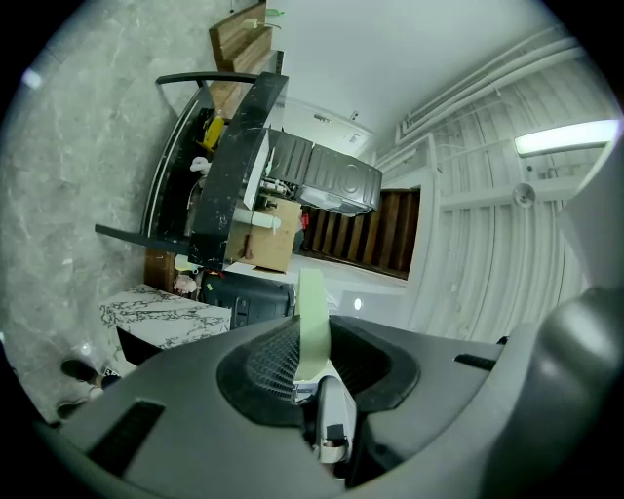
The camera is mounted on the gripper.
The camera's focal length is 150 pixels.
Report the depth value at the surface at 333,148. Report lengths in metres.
Close to 3.40 m.

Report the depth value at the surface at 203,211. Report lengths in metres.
Close to 0.49 m.

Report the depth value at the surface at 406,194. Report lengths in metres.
Close to 2.02 m.

